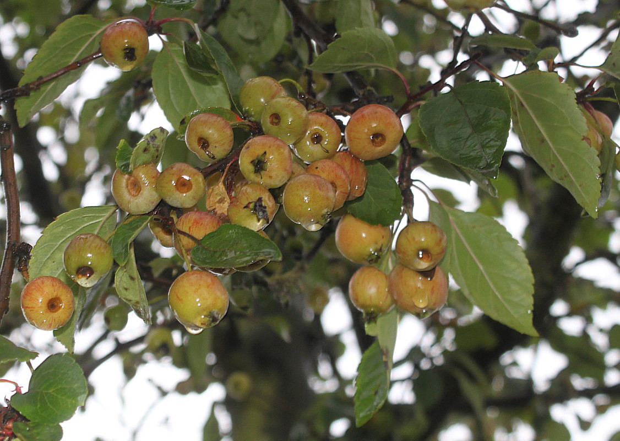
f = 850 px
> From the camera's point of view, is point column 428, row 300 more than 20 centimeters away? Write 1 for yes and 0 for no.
1
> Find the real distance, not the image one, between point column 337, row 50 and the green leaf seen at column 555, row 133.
roughly 10.4 centimeters
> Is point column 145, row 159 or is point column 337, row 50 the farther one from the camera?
point column 337, row 50
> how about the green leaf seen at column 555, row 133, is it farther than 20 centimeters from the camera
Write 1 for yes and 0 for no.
1
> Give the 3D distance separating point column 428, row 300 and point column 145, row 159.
roughly 13.8 centimeters
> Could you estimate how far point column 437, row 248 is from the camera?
roughly 37.4 centimeters
